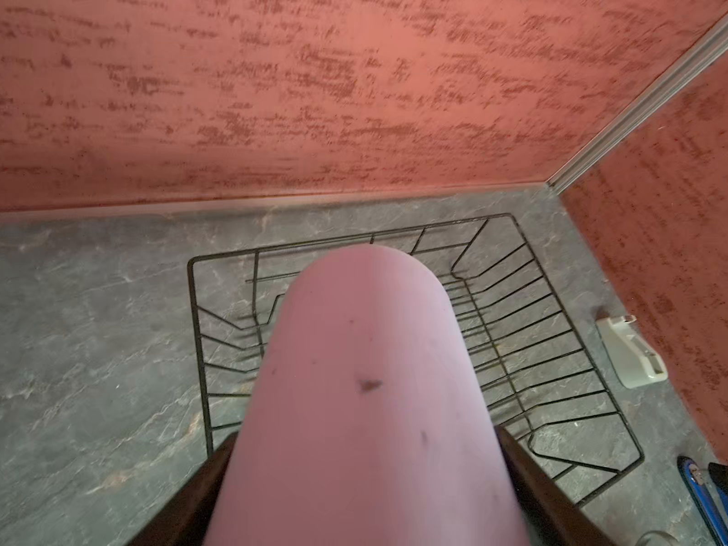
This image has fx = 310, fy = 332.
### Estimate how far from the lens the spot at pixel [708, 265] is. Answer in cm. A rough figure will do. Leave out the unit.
57

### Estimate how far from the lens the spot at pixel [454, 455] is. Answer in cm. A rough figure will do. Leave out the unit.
6

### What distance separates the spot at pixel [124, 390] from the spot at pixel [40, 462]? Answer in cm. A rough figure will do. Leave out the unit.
8

